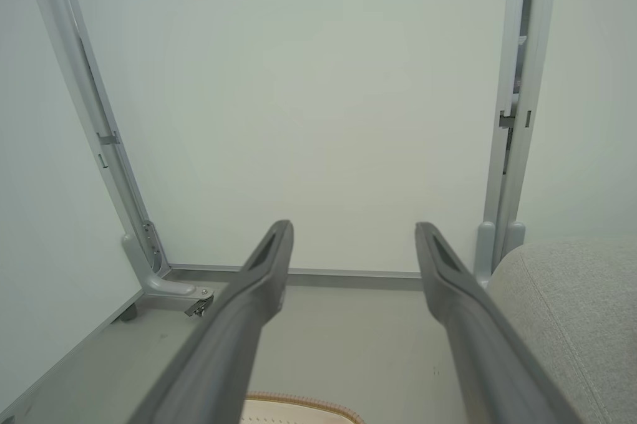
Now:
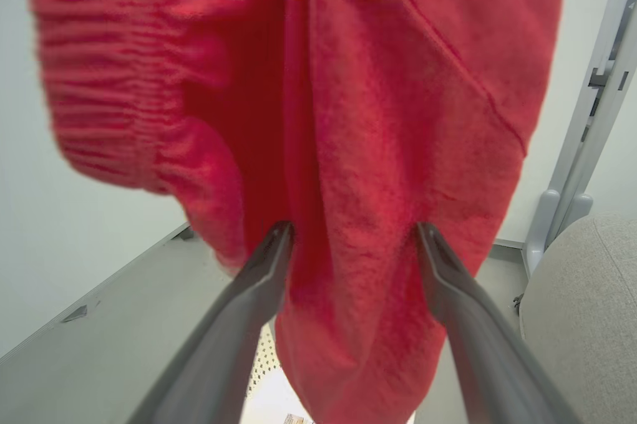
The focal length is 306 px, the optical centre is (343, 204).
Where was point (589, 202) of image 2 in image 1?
[522, 228]
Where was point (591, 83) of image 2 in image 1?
[501, 124]
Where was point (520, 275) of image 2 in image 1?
hidden
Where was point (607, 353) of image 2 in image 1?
hidden
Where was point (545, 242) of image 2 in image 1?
[491, 271]
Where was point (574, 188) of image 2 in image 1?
[506, 217]
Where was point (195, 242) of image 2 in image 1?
[139, 322]
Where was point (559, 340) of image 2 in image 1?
hidden
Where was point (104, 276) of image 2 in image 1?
[32, 379]
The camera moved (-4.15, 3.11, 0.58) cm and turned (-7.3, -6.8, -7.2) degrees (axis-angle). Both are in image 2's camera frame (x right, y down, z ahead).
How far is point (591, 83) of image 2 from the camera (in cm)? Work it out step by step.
In image 1: (501, 124)
Lens distortion: too large to triangulate
Depth ~ 56.8 cm
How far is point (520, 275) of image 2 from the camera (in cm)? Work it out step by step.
In image 1: hidden, so can't triangulate
Depth ~ 75.5 cm
